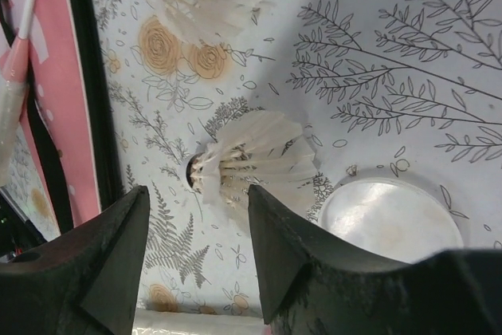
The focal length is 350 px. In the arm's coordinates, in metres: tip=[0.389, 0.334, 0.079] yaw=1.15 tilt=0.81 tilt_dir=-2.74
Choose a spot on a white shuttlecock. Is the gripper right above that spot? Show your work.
White shuttlecock: pixel (257, 163)
Spot straight below the gripper: (268, 146)
Gap right in the image: about -0.005 m
Gap up in the image: about -0.011 m
Image right, in the arm's axes = (cos(yaw), sin(yaw)) = (cos(1.15), sin(1.15)) = (0.408, 0.913)
Image up, in the arm's axes = (-sin(yaw), cos(yaw)) = (-0.913, 0.408)
Move = gap right * image right + gap up * image up = -0.005 * (0.408, 0.913) + (-0.011) * (-0.913, 0.408) = (0.008, -0.009) m
Goal = tip + move = (0.389, 0.334) + (0.008, -0.009) = (0.397, 0.325) m
Distance to move = sqrt(0.008^2 + (-0.009)^2) = 0.012 m
Lined up (within 0.02 m)? 0.012 < 0.02, so yes
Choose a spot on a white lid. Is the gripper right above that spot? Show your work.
White lid: pixel (389, 219)
Spot straight below the gripper: (268, 146)
Gap right in the image: about 0.066 m
Gap up in the image: about -0.027 m
Image right, in the arm's axes = (cos(yaw), sin(yaw)) = (cos(1.15), sin(1.15)) = (0.408, 0.913)
Image up, in the arm's axes = (-sin(yaw), cos(yaw)) = (-0.913, 0.408)
Move = gap right * image right + gap up * image up = 0.066 * (0.408, 0.913) + (-0.027) * (-0.913, 0.408) = (0.052, 0.049) m
Goal = tip + move = (0.389, 0.334) + (0.052, 0.049) = (0.441, 0.383) m
Distance to move = sqrt(0.052^2 + 0.049^2) = 0.071 m
Lined up (within 0.02 m)? 0.071 >= 0.02, so no
